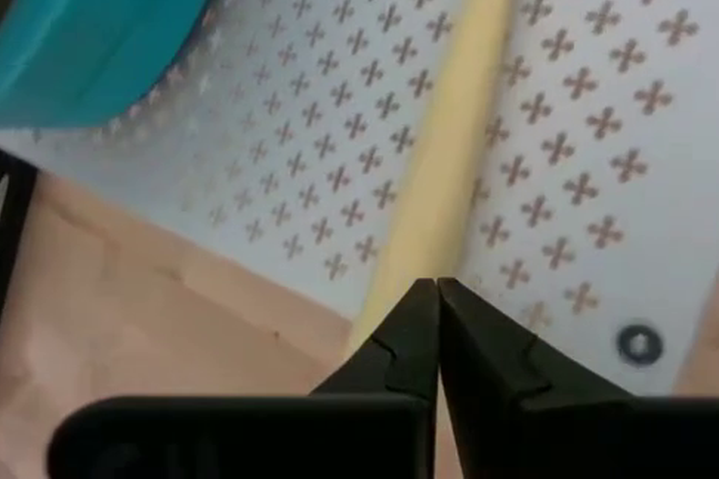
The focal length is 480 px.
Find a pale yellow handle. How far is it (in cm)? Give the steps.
Position in the image: (419, 255)
Endpoints: (415, 146), (478, 168)
Span in pixels = √((478 - 415)² + (168 - 146)²) = 67 px
Real span ≈ 1.6 cm
Distance from the camera = focal length × real span / span in pixels = 480 × 1.6 / 67 = 11.5 cm
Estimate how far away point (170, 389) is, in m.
0.353
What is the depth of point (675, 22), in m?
0.106
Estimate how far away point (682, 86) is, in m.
0.105
